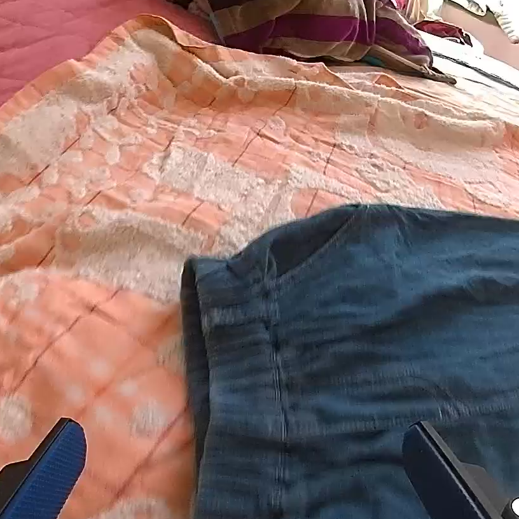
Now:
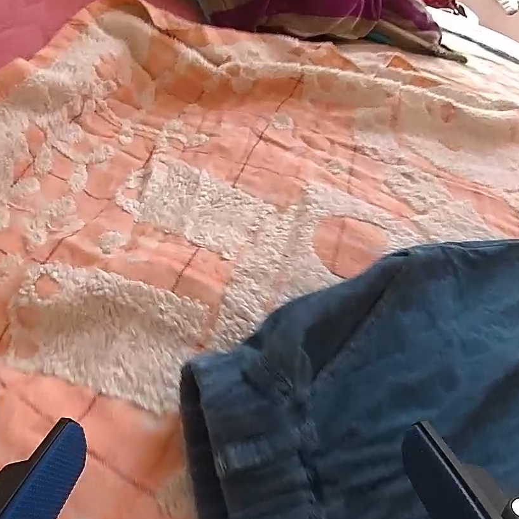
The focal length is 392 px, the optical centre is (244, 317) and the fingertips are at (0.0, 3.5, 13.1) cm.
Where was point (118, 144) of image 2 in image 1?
[145, 133]
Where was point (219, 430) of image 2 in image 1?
[207, 299]
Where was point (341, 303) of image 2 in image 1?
[301, 230]
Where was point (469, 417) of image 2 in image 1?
[404, 319]
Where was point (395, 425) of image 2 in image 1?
[340, 311]
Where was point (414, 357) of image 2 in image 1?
[359, 272]
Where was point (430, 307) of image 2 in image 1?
[375, 244]
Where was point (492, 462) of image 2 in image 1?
[428, 358]
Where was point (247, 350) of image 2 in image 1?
[232, 260]
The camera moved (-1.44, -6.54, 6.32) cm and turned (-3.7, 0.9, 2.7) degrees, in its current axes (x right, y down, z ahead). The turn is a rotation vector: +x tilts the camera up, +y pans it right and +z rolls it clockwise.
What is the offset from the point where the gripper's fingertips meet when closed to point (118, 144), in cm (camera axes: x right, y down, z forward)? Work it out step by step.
In image 1: (145, 133)
Lens distortion: too large to triangulate
Depth ≈ 28.2 cm
Right of the camera ≈ -10.1 cm
Down from the camera ≈ -13.9 cm
Offset = (right, down, depth) − fingertips = (-10.1, -13.9, 28.2) − (0.0, 3.5, 13.1) = (-10.1, -17.4, 15.1) cm
If I closed now, would that point be between the fingertips? no
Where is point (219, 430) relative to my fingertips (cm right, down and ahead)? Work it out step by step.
In image 1: (207, 299)
Lens distortion: small
Without the rotation = (207, 299) rotated by (3.7, -0.9, -2.7) degrees = (199, 275)
Shift in y = 275 − 430 = -155 px
Pixels from centre = 275 − 317 = -42 px
Depth = (focal length × move down − pixels from centre × move ahead) / shift = (392 × (-6.54) − (-42) × 6.32) / (-155) = (-2563.68 − (-265.44)) / (-155) = -2298.24 / (-155) = 14.8 cm
Right of the camera = (x − centre x) × depth / focal length = (219 − 244) × 14.8 / 392 = -0.9 cm
Down from the camera = (y − centre y) × depth / focal length = (430 − 317) × 14.8 / 392 = 4.3 cm
Offset = (right, down, depth) − fingertips = (-0.9, 4.3, 14.8) − (0.0, 3.5, 13.1) = (-0.9, 0.8, 1.7) cm
If I closed now, would that point be between the fingertips? maybe
